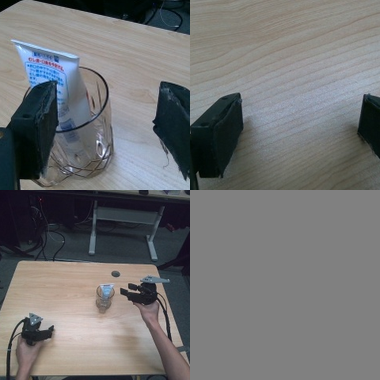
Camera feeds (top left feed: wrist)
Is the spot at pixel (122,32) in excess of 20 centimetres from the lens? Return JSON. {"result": true}
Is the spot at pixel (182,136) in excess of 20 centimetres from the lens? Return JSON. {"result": false}
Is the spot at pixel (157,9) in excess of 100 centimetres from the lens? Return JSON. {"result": true}
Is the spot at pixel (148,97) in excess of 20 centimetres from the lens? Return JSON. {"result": true}
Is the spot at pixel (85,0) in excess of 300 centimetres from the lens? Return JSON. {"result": false}
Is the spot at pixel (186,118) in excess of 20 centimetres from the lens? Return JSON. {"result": false}
